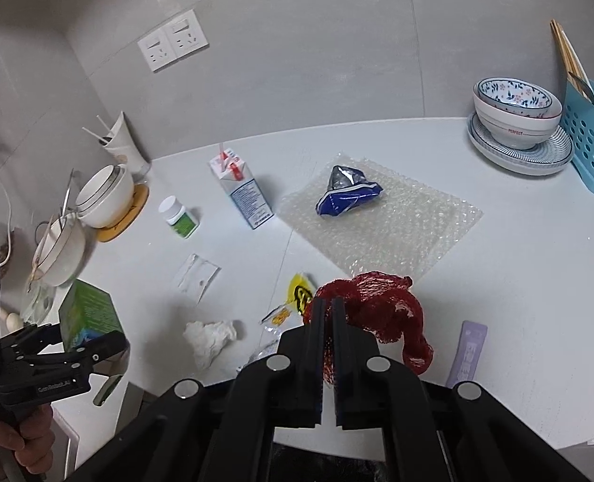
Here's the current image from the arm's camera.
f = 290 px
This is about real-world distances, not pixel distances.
The segment joining the spot at pixel (509, 48) and the spot at pixel (254, 344) has a length of 60 cm.
Seen from the camera, the spot at pixel (319, 441) lies at a depth of 24 cm.
Between the spot at pixel (320, 196) and the spot at pixel (319, 441), the distance is 33 cm.
In this image, the depth of the spot at pixel (254, 344) is roughly 33 cm.
The direct distance between the spot at pixel (348, 457) and the spot at pixel (214, 313) works out to 25 cm.
In camera coordinates, the spot at pixel (320, 196) has a depth of 44 cm.
